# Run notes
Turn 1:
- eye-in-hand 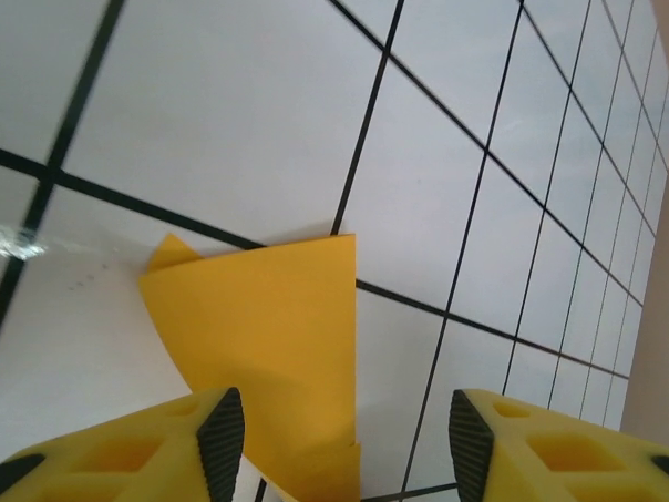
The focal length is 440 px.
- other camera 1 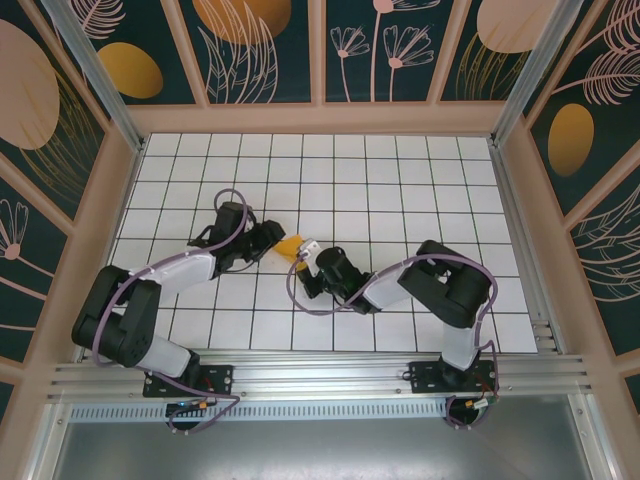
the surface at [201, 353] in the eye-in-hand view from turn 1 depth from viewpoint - 0.145 m.
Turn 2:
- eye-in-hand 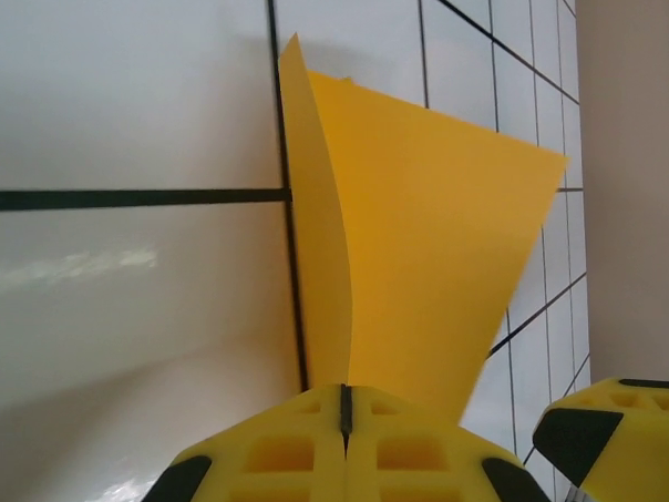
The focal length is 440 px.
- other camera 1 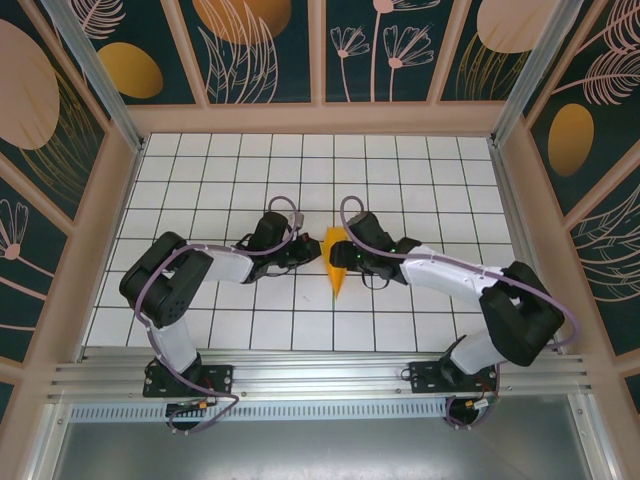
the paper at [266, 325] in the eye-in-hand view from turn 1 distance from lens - 0.160 m.
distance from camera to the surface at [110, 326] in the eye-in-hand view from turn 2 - 0.096 m.
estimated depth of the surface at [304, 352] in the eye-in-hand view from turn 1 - 0.173 m.
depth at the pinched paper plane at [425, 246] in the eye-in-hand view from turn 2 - 0.123 m.
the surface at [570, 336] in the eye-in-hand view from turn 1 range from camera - 0.398 m.
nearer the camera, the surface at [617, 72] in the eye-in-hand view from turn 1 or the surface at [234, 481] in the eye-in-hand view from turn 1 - The surface at [234, 481] in the eye-in-hand view from turn 1.
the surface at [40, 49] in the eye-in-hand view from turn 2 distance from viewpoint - 0.086 m.
